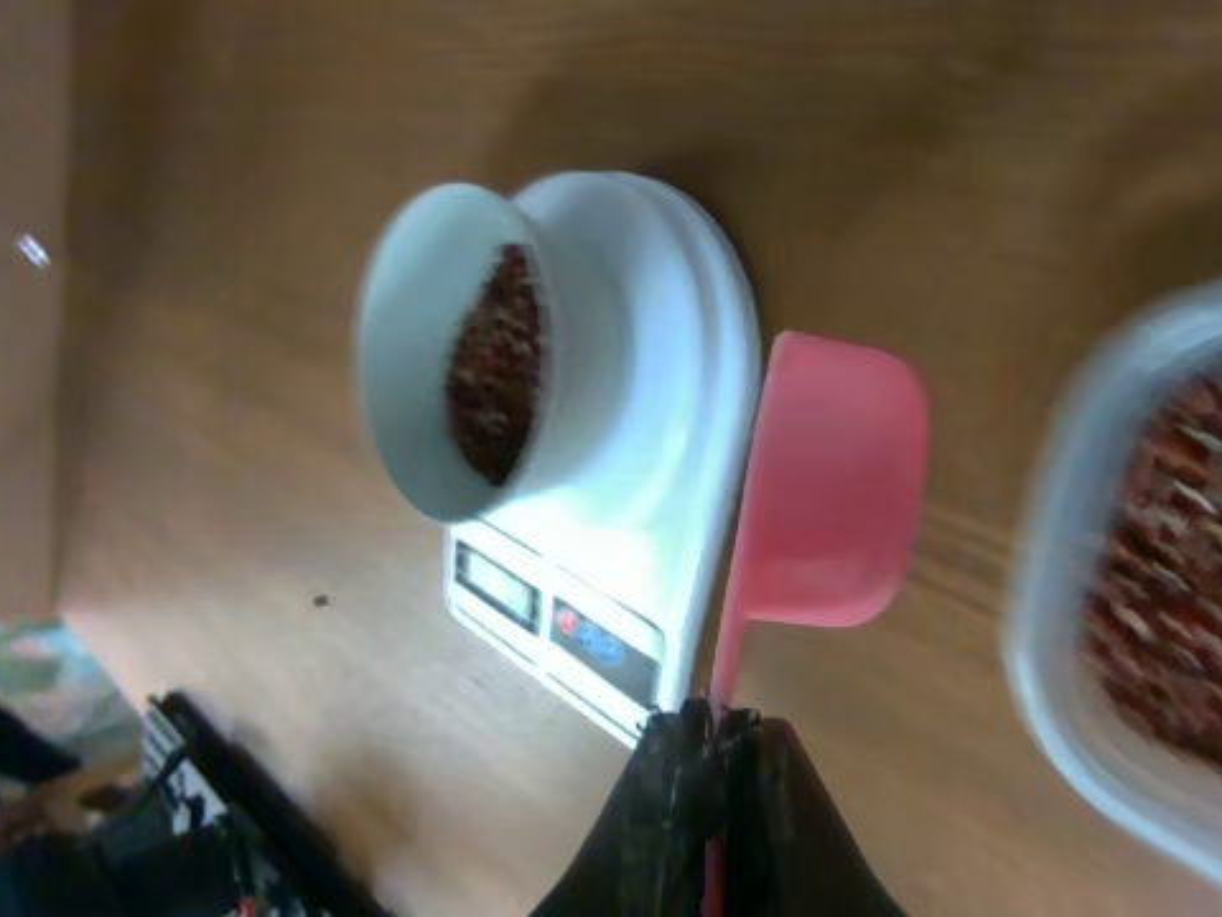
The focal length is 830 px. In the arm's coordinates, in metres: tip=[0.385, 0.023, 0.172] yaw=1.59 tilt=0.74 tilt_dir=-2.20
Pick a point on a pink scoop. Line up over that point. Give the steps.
Pink scoop: pixel (826, 510)
Where the gripper would land: (1025, 613)
Error right in the picture ≈ 0.001 m
Error up in the picture ≈ 0.028 m
Picture right, in the arm's axes = (cos(yaw), sin(yaw)) = (cos(1.59), sin(1.59)) = (-0.019, 1.000)
Picture up, in the arm's axes = (-sin(yaw), cos(yaw)) = (-1.000, -0.019)
Move = error right × picture right + error up × picture up = 0.001 × (-0.019, 1.000) + 0.028 × (-1.000, -0.019) = (-0.028, 0.000) m
Target = tip + move = (0.385, 0.023) + (-0.028, 0.000) = (0.357, 0.023) m
Length of the move = √((-0.028)² + 0.000²) = 0.028 m
Lined up before moving (within 0.02 m)? 0.028 ≥ 0.02, so no
